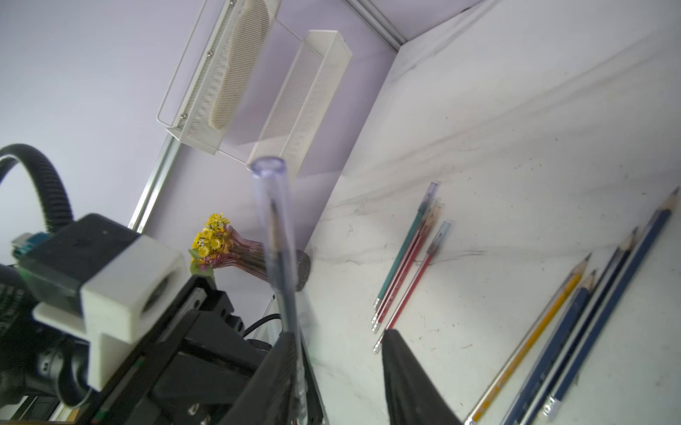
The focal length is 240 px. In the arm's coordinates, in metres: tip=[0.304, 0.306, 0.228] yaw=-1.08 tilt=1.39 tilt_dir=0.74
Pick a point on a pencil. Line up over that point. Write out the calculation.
Pencil: pixel (573, 278)
Spot straight below the gripper: (556, 405)
Gap right in the image ≈ 0.057 m
Gap up in the image ≈ 0.073 m
Image right, in the arm's axes = (cos(yaw), sin(yaw)) = (cos(-1.08), sin(-1.08)) = (0.471, -0.882)
Image up, in the arm's axes = (-sin(yaw), cos(yaw)) = (0.882, 0.471)
Move = gap right × image right + gap up × image up = 0.057 × (0.471, -0.882) + 0.073 × (0.882, 0.471) = (0.091, -0.016) m
Goal = tip + move = (0.304, 0.306) + (0.091, -0.016) = (0.395, 0.290) m
Distance to move = √(0.091² + (-0.016)²) = 0.092 m
Lined up to begin with (within 0.02 m)? 0.092 ≥ 0.02, so no
